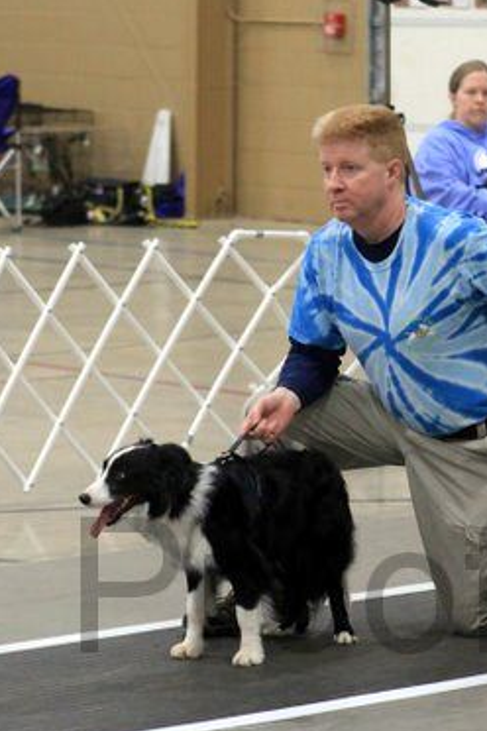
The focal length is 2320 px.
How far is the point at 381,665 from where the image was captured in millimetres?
5000

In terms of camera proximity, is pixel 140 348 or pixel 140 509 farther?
pixel 140 348

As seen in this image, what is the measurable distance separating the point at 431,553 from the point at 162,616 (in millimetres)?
695

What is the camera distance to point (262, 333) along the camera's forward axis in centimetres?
1066

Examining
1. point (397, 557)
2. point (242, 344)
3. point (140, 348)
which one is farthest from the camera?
point (140, 348)

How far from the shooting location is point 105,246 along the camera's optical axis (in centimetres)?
1443

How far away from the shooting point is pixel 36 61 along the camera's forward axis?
1695 centimetres

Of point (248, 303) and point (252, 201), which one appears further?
point (252, 201)

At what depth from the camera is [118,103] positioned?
16.4m

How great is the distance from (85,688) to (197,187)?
11.3 metres

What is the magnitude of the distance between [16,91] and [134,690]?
10488mm

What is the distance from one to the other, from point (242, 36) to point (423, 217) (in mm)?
11131

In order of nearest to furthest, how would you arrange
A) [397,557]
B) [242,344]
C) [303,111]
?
[397,557], [242,344], [303,111]

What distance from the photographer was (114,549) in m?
6.30

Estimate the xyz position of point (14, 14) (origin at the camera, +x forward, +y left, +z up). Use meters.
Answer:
(17.02, 1.67, 2.56)

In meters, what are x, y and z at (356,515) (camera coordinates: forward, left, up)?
(6.81, -0.33, -0.44)

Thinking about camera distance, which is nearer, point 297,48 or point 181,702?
point 181,702

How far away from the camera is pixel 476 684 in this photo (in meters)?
4.84

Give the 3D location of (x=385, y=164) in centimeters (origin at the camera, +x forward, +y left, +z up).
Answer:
(495, -30, 43)

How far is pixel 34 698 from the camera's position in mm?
4780

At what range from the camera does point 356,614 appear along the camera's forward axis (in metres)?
5.43

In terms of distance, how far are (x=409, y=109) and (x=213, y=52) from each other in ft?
5.13

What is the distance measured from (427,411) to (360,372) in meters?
3.15
